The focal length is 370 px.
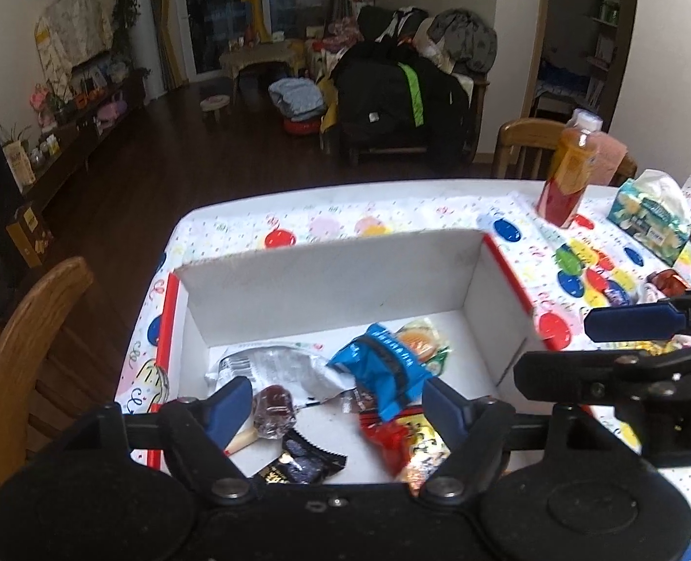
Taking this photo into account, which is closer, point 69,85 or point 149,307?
point 149,307

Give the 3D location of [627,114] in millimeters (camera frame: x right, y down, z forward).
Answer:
(1003, -606, 906)

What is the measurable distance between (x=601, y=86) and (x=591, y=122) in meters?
3.071

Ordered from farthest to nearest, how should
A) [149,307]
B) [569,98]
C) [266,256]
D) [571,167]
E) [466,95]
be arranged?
[569,98] > [466,95] > [571,167] > [149,307] > [266,256]

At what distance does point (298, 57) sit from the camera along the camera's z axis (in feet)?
10.263

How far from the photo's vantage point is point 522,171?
898 mm

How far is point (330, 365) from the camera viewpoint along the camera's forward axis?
295 millimetres

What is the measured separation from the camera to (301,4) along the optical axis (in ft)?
11.589

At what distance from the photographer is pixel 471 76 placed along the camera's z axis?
5.753 feet

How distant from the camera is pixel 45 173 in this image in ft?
5.679

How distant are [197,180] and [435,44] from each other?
1639 millimetres

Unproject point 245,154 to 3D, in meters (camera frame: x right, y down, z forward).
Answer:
(-0.647, -0.827, 2.230)

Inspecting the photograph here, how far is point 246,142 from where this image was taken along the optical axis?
2360mm

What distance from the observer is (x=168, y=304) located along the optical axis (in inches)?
9.92

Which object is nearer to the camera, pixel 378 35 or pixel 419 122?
pixel 419 122

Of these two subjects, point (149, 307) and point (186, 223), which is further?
point (186, 223)

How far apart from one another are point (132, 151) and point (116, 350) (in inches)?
103.18

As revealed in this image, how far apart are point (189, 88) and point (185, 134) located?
171.5cm

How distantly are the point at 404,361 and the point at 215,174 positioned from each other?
208.8cm

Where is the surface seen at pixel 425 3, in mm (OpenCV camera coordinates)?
(663, -2284, 2304)

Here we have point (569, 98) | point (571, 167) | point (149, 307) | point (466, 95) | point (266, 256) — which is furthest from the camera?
point (569, 98)

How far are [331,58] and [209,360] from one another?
2404 millimetres

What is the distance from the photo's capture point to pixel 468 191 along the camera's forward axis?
1.835ft
